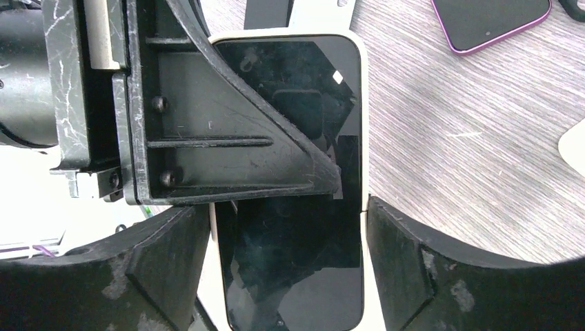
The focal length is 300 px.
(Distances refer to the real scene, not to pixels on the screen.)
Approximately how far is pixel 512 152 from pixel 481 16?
117 mm

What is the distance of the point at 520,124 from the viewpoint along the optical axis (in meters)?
0.237

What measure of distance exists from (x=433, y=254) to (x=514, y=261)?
0.67 inches

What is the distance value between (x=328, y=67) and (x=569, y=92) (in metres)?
0.215

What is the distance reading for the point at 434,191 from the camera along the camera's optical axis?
267 mm

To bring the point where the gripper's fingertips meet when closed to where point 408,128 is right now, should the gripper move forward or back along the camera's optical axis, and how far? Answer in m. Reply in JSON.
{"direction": "forward", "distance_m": 0.133}

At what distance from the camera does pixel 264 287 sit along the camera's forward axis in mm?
147

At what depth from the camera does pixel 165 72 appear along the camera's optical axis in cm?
11.2

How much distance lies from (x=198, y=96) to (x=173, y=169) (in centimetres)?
3.1

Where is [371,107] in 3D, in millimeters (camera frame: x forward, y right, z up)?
(305, 79, 61)

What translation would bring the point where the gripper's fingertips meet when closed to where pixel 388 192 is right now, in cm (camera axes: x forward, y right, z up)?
(14.0, 9.4, -0.8)

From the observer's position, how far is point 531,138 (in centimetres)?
23.2

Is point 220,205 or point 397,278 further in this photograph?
point 220,205

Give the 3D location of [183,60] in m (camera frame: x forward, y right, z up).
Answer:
(0.112, -0.042, 0.040)

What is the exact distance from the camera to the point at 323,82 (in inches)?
5.02

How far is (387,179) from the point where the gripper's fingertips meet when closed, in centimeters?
16.9

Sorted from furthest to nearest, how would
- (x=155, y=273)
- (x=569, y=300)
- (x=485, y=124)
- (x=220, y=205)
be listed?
1. (x=485, y=124)
2. (x=220, y=205)
3. (x=155, y=273)
4. (x=569, y=300)

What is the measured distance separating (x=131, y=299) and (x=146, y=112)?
0.203 feet

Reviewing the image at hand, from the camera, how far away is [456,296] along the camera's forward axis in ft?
0.214

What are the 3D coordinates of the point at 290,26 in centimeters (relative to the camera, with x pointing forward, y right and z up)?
(36.5, -0.4, 17.2)

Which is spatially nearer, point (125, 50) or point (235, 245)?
point (125, 50)

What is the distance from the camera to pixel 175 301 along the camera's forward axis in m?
0.102

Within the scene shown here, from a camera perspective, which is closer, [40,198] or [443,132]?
[443,132]

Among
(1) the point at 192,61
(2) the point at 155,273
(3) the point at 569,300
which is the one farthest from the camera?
(1) the point at 192,61

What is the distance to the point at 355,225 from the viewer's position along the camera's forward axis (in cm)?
14.1

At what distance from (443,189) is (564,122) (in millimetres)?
98

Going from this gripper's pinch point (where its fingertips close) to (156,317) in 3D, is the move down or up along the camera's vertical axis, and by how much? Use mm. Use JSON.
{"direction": "down", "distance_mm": 28}
